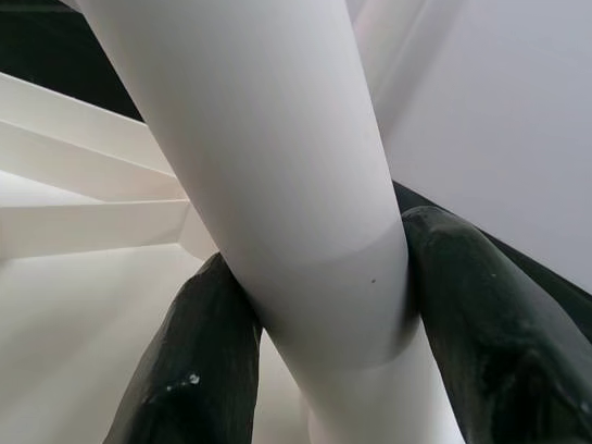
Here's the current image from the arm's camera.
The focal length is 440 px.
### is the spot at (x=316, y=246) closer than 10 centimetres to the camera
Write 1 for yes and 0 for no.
1

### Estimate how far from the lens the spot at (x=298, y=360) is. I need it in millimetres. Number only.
85

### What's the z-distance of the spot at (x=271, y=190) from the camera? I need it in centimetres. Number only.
6.3

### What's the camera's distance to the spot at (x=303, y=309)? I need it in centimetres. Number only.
7.4

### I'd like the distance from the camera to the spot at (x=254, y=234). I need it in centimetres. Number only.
6.7

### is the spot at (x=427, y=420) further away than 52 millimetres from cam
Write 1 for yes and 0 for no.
1

